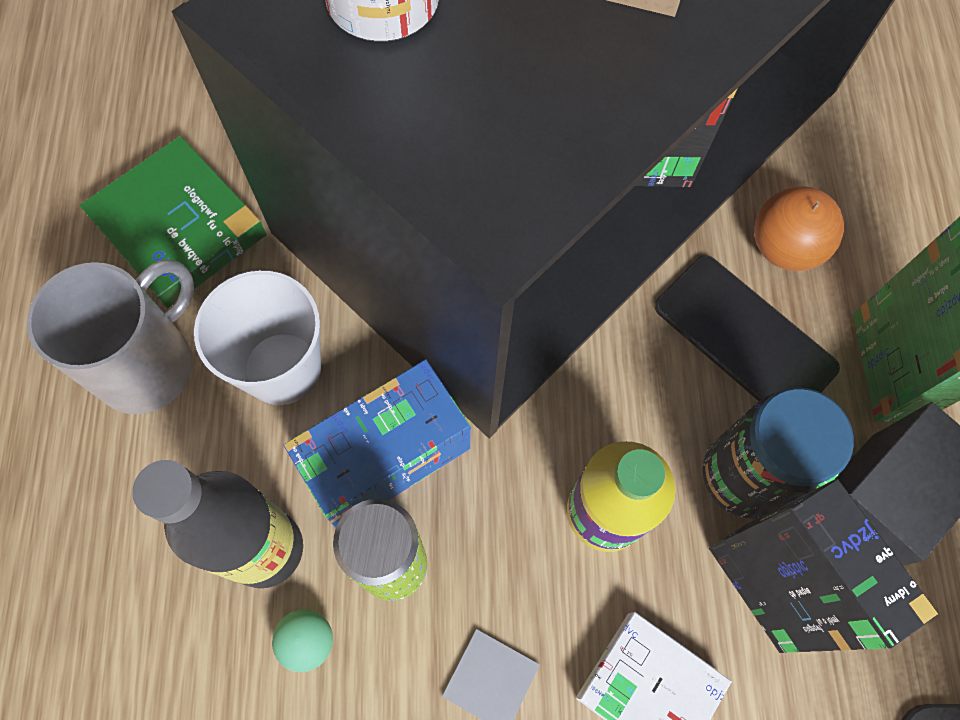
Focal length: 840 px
**Question:** Depth estimate for the surface at 451,334, please. A rough figure will do.
**Answer:** 54 cm

**Question:** Compared with the ball at 302,640, is the mug at 103,323 farther from the camera? Return a boolean.
**Answer:** true

**Question:** Find the distance between the surface at 370,111 and the ball at 302,640. A rough figure will do.
**Answer:** 36 cm

**Question:** The box at 909,482 — depth? A rough figure will do.
**Answer:** 58 cm

**Question:** Compared with the surface at 487,50, is the surface at 183,350 closer to the camera? Return a boolean.
**Answer:** false

**Question:** closer one? the can at 381,549 / the surface at 302,289
**Answer:** the can at 381,549

**Question:** How far away does the surface at 740,469 sit from the point where this was shot? A rough figure will do.
**Answer:** 58 cm

